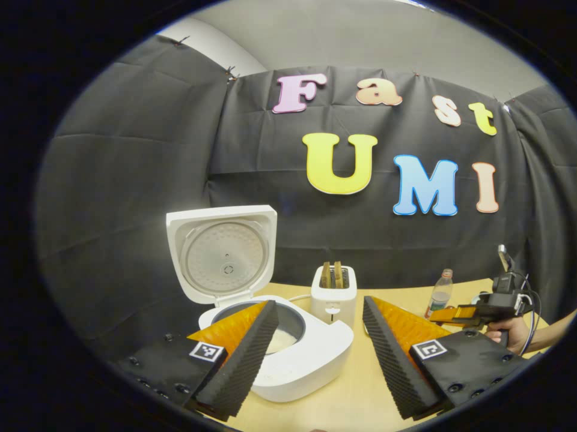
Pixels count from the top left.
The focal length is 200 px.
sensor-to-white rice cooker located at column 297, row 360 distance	232mm
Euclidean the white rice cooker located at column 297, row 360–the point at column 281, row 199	785mm
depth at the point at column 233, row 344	79mm
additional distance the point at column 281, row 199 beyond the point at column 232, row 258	494mm
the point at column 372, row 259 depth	847mm
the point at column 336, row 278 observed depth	552mm
